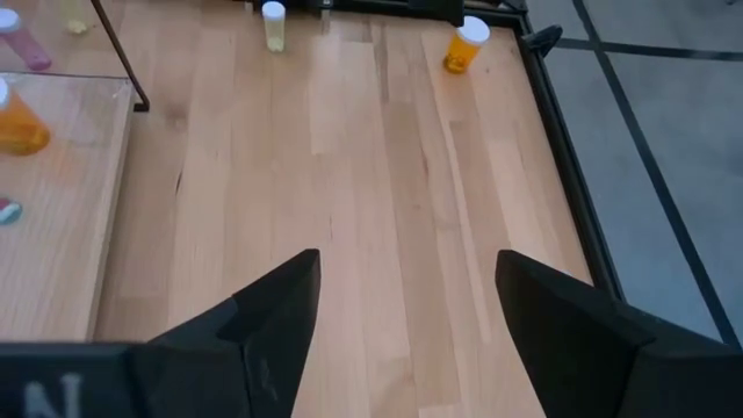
- Which way, and how far, should the hand shift sideways to be centered on the orange bottle @ <24, 131>?
- 319 mm to the left
- If we only count the gripper's forward direction, how far is the orange bottle @ <24, 131> from the fingertips?
- 234 mm
